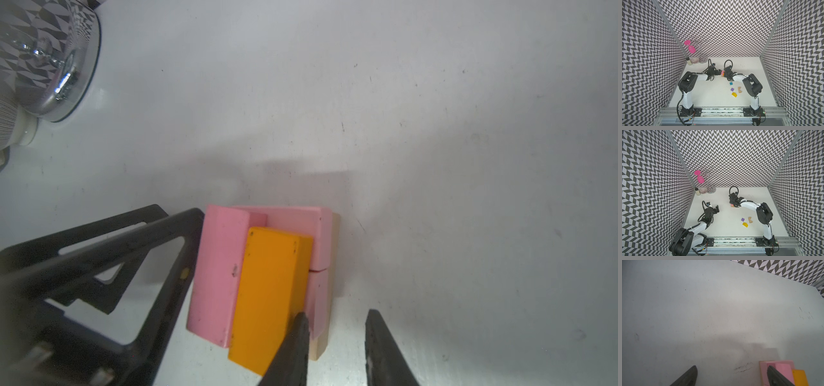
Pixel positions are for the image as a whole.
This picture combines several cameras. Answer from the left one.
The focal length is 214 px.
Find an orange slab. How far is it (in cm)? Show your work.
Position in the image: (270, 293)
Opposite edges: (237, 297), (303, 307)
Span in pixels = √((303 - 237)² + (307 - 297)²) = 67 px
True span ≈ 3.0 cm
Distance = focal length · true span / span in pixels = 214 · 3.0 / 67 = 9.6 cm
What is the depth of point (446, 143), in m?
0.113
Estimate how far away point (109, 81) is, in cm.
24.0
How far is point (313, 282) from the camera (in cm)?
10.1
